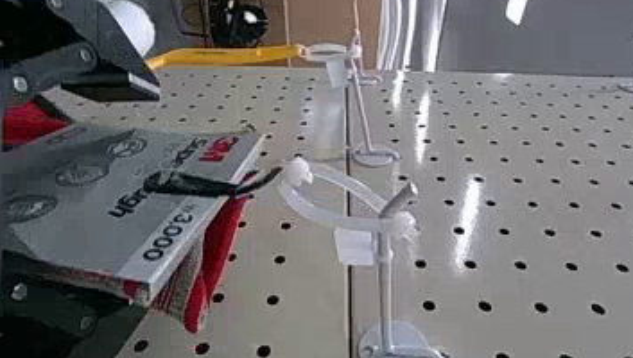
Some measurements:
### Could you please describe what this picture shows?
A black gripper holds a grey and red package with printed text in front of a light pegboard fitted with hooks and small white tags.

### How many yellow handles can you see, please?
There is one yellow handle in view.

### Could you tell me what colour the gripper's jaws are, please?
The gripper's jaws are black.

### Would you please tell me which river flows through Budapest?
The Danube flows through Budapest.

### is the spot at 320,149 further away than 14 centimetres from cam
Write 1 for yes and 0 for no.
1

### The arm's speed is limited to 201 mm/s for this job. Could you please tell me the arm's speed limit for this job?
201 mm/s.

